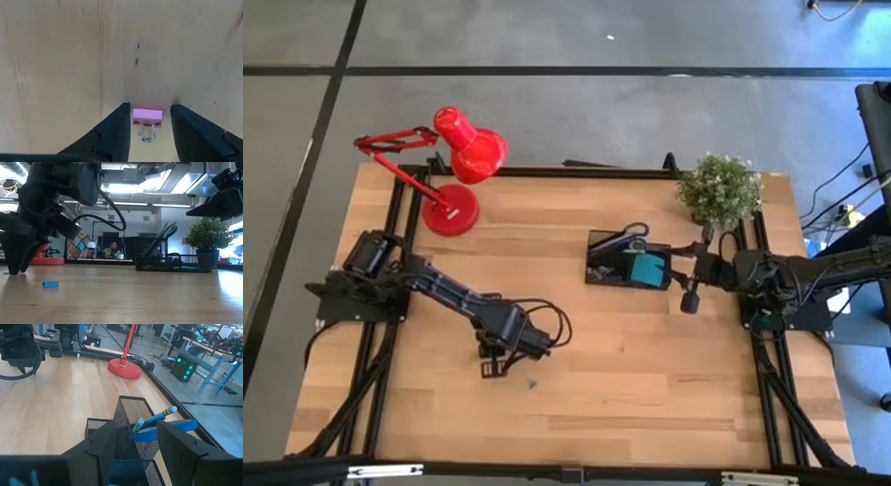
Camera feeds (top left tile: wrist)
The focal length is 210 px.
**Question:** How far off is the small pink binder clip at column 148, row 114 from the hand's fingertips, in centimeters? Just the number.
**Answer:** 0.2

